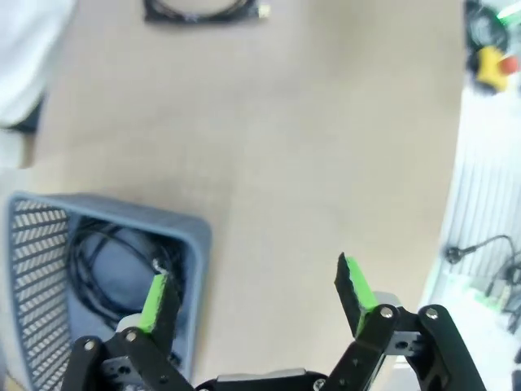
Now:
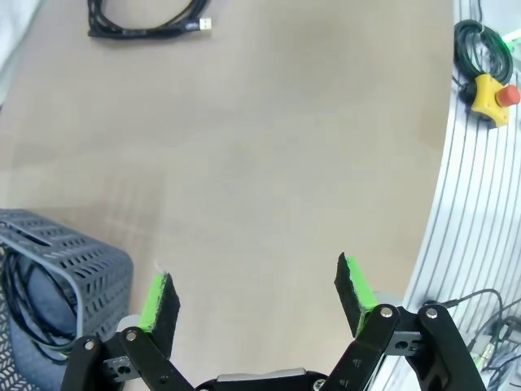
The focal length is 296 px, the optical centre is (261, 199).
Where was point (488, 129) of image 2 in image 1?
[492, 95]
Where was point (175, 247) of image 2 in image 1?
[251, 208]
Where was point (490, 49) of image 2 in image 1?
[489, 23]
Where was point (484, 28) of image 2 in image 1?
[483, 4]
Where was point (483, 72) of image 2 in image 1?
[484, 44]
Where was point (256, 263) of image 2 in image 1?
[323, 216]
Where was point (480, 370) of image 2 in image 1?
[500, 309]
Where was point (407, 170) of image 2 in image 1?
[435, 132]
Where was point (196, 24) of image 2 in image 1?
[255, 12]
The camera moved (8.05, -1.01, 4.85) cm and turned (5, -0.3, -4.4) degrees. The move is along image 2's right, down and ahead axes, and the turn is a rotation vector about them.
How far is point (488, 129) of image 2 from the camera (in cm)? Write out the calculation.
Same point in image 1: (492, 95)
Lens distortion: too large to triangulate
Depth by eye ≈ 44.9 cm
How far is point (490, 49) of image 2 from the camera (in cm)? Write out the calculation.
Same point in image 1: (489, 23)
Lens distortion: too large to triangulate
Depth by eye ≈ 42.5 cm
